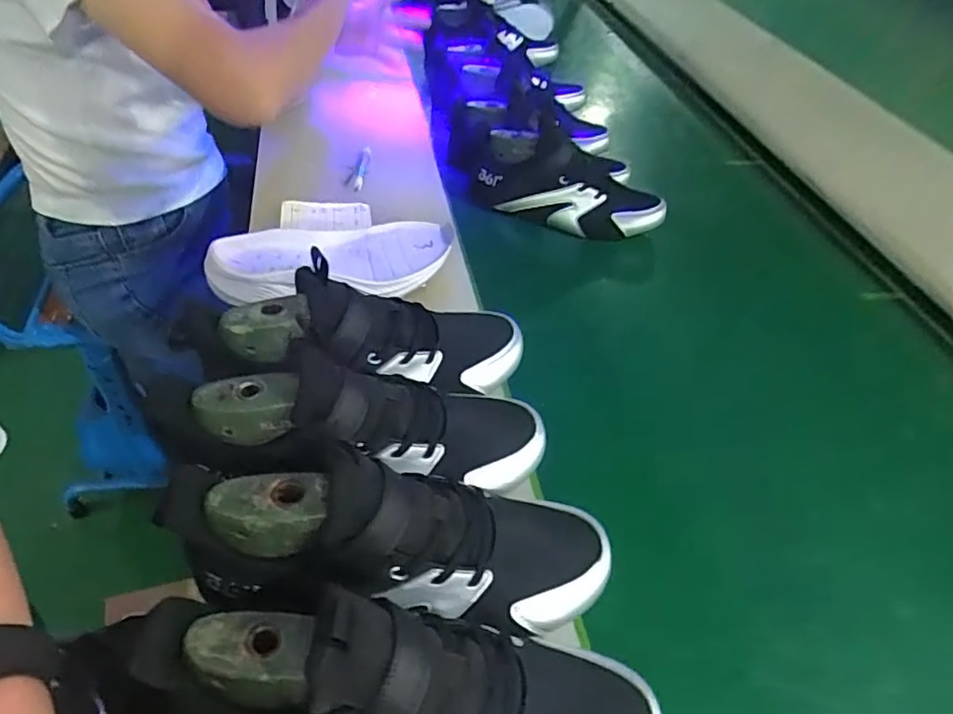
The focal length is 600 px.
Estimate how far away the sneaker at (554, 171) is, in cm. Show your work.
Edges: (471, 146), (665, 206)
True span across the view ≈ 27.2 cm
Span in pixels = √((665 − 471)² + (206 − 146)²) = 203 px
Depth = focal length × true span ÷ span in pixels = 600 × 27.2 ÷ 203 = 80.4 cm
